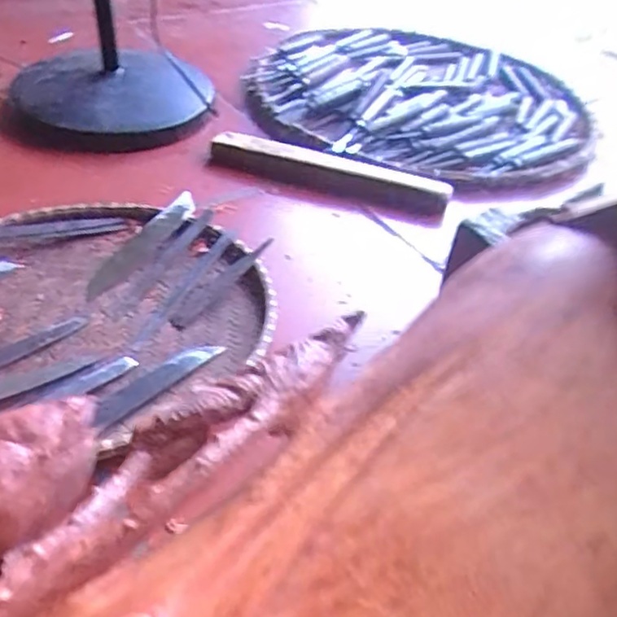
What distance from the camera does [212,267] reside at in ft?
2.19

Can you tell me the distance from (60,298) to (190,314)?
0.417ft

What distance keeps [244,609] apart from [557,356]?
0.14m

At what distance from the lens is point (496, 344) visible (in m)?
0.24

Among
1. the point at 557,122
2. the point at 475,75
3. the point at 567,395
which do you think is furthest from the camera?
the point at 475,75

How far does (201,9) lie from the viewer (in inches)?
47.06

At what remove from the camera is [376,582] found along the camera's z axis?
19.5 cm

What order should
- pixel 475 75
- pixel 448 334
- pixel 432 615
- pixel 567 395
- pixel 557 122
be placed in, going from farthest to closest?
pixel 475 75 > pixel 557 122 > pixel 448 334 > pixel 567 395 > pixel 432 615

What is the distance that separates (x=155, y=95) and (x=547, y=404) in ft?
2.54

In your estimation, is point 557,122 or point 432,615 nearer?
point 432,615

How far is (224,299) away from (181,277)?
0.06 meters

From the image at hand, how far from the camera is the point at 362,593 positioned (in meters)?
0.19

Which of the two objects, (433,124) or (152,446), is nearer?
(152,446)

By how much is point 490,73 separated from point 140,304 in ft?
2.35

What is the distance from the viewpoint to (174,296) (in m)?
0.64

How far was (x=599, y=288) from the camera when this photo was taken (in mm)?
249

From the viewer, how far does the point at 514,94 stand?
102.1 centimetres

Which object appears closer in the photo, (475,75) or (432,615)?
(432,615)

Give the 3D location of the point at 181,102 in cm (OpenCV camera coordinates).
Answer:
(-16.9, -27.2, 85.9)

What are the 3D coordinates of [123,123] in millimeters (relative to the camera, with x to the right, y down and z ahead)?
(-232, -232, 813)

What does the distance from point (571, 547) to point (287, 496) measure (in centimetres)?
9.4

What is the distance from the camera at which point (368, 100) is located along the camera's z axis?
939 millimetres

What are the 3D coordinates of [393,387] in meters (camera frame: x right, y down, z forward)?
(0.032, 0.030, 0.245)
